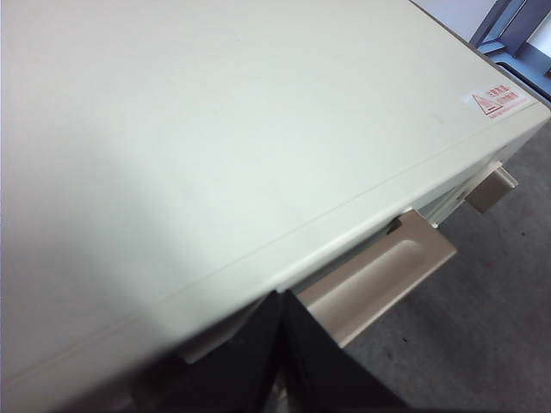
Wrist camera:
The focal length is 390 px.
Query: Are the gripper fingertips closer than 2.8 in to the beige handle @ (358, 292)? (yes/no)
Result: yes
